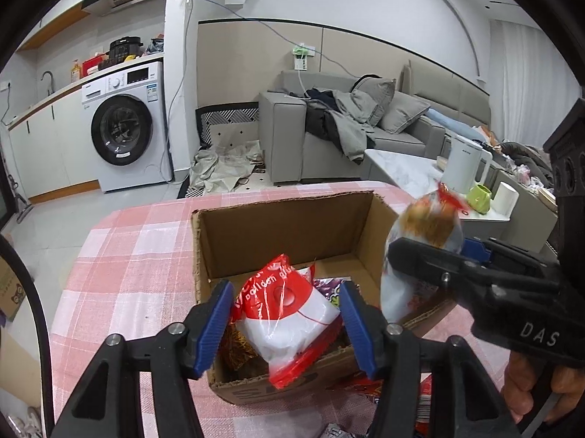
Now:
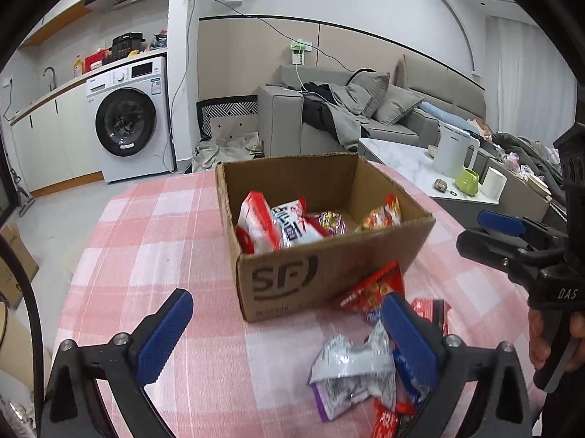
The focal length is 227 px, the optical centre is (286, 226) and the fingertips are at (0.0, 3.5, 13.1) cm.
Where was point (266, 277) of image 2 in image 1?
[250, 391]
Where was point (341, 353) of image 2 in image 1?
out of view
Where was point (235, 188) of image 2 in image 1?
[218, 239]
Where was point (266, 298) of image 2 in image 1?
[254, 397]
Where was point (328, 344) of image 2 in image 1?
out of view
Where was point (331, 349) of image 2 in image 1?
out of view
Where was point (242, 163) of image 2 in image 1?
[226, 209]
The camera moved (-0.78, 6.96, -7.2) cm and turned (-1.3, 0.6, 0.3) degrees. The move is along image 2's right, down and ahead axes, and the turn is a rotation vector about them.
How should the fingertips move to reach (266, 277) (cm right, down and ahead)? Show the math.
Same point in image 1: (250, 391)
Lens distortion: too large to triangulate
Depth: about 20.3 cm
Right of the camera: about -1.9 cm
Down from the camera: about 4.7 cm
From the fingertips = (right, down, depth) - fingertips = (-1.9, 4.7, 20.3) - (0.0, 3.5, 13.1) = (-1.9, 1.2, 7.2) cm
Between the fingers? no
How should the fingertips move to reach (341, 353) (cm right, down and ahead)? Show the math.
Same point in image 1: out of view, so can't triangulate
Depth: about 18.8 cm
Right of the camera: about 5.2 cm
Down from the camera: about 12.3 cm
From the fingertips = (right, down, depth) - fingertips = (5.2, 12.3, 18.8) - (0.0, 3.5, 13.1) = (5.2, 8.8, 5.7) cm
Between the fingers? no
